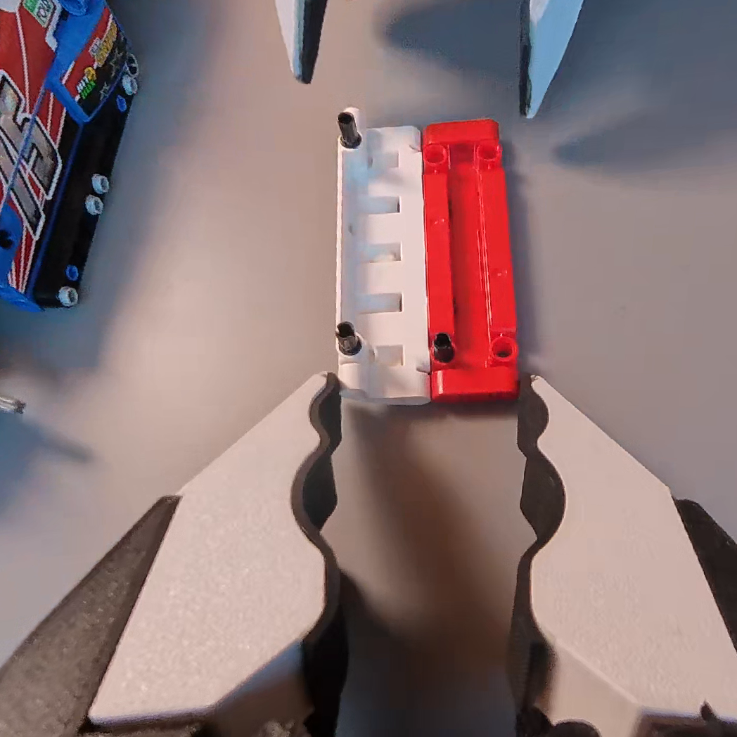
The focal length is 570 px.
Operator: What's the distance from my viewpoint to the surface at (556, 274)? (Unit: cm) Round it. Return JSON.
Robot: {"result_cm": 16}
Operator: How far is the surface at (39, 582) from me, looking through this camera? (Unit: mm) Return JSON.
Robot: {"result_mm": 155}
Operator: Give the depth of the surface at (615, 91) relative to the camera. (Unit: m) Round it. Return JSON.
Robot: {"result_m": 0.19}
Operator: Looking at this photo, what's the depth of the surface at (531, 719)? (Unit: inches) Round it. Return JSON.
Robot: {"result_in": 5}
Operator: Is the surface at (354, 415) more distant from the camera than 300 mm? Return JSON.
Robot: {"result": false}
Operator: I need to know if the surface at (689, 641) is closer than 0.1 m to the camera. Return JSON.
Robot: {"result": true}
